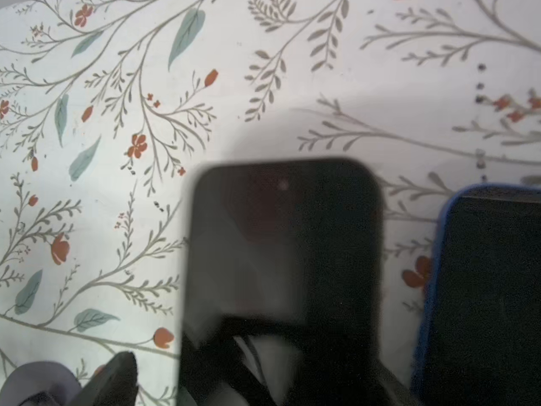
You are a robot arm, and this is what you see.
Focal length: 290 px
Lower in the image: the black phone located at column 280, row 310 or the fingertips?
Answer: The fingertips are lower in the image.
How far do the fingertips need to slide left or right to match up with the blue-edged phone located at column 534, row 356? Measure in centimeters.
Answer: Probably 7.8 cm to the right.
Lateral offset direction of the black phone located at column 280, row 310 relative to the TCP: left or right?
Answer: Right!
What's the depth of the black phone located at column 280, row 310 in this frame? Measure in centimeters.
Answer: Estimated at 10.4 cm.
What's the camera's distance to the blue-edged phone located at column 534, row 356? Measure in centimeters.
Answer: Roughly 7.5 cm.
